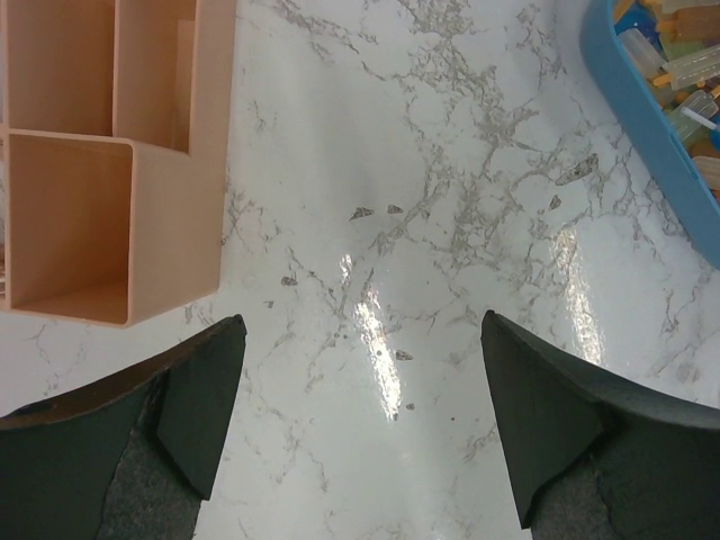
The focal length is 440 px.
1. what is distance of the point at (x=638, y=153) to the camera
(1) 130 centimetres (2) 43 centimetres (3) 74 centimetres (4) 24 centimetres
(4) 24 centimetres
2. i need the depth for the point at (x=24, y=419)
(1) 7 centimetres (2) 1 centimetre (3) 4 centimetres (4) 2 centimetres
(1) 7 centimetres
3. Which is closer to the camera if you compare the point at (x=84, y=350) and the point at (x=425, y=133)?
(1) the point at (x=84, y=350) (2) the point at (x=425, y=133)
(2) the point at (x=425, y=133)
4. Which is nearest the camera out of the point at (x=199, y=403) and the point at (x=595, y=45)?
(1) the point at (x=199, y=403) (2) the point at (x=595, y=45)
(1) the point at (x=199, y=403)
5. depth from camera for the point at (x=555, y=26)
(1) 112 centimetres (2) 242 centimetres (3) 24 centimetres (4) 52 centimetres
(3) 24 centimetres
6. Compute the norm of the vector from the point at (x=425, y=133) to the point at (x=24, y=419).
(1) 23 centimetres (2) 11 centimetres (3) 5 centimetres
(1) 23 centimetres
7. I need the actual distance from the point at (x=84, y=350) to the point at (x=199, y=403), not the on-screen one.
(1) 103 centimetres (2) 209 centimetres (3) 25 centimetres (4) 51 centimetres
(3) 25 centimetres
